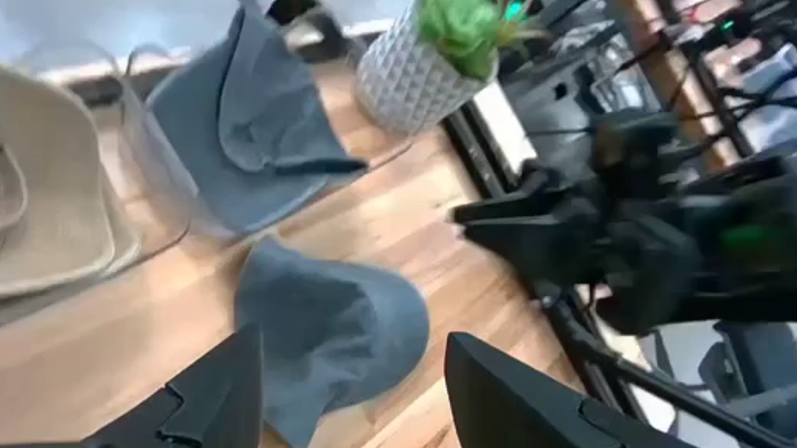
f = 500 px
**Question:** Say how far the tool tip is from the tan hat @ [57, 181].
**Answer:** approximately 364 millimeters

